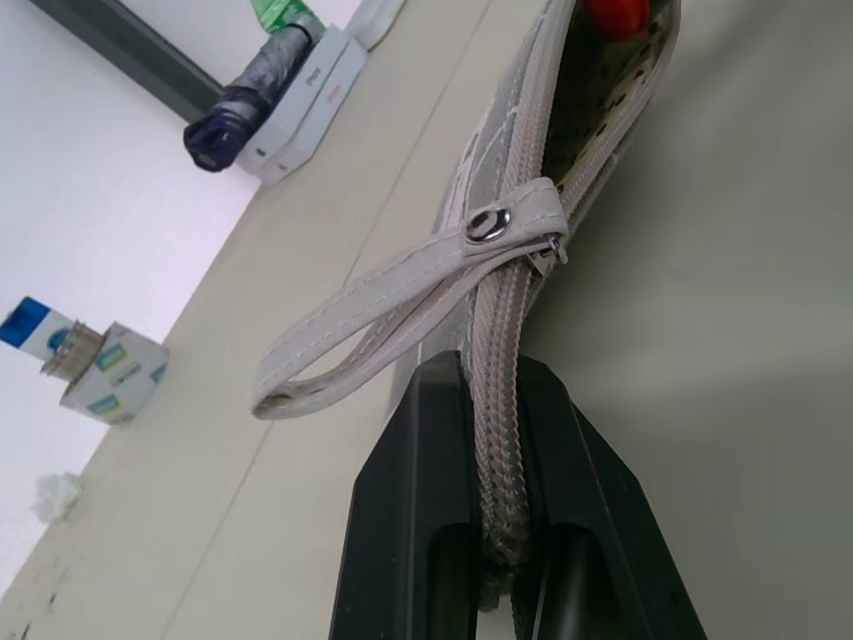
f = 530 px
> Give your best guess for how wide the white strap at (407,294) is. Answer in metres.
Something like 0.014 metres.
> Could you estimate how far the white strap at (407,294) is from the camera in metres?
I'd say 0.084 metres.
